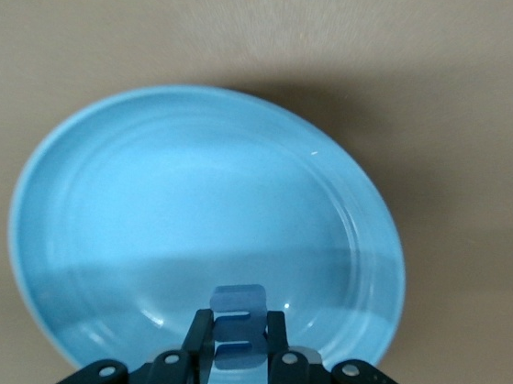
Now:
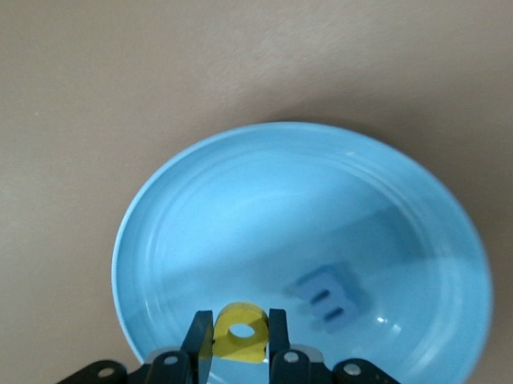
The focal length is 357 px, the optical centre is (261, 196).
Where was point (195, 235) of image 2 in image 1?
[125, 183]
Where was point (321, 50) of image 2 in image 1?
[321, 33]
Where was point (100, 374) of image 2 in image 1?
on the gripper
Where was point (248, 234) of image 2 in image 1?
[183, 198]
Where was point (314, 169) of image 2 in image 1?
[272, 155]
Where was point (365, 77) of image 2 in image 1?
[355, 79]
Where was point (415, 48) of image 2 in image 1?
[413, 67]
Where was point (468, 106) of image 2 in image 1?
[439, 144]
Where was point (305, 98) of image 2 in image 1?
[287, 78]
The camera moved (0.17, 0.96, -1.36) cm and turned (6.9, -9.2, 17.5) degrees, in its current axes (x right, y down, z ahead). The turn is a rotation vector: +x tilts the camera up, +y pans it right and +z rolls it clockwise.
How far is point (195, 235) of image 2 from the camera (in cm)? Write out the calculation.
In image 1: (125, 183)
Lens distortion: small
Corrected for the turn = (125, 183) rotated by (-6.9, 9.2, -17.5) degrees = (194, 257)
Parallax in y = 257 - 235 = 22 px
Pixels from centre = 257 - 196 = 61 px
Depth = (focal length * move down - pixels from centre * move ahead) / parallax = (357 * 0.96 - 61 * (-1.36)) / 22 = (342.72 - (-82.96)) / 22 = 425.68 / 22 = 19.3 cm
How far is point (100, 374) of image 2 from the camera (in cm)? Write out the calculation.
In image 1: it moves with the camera, so can't triangulate
Estimated depth ~ 10.6 cm
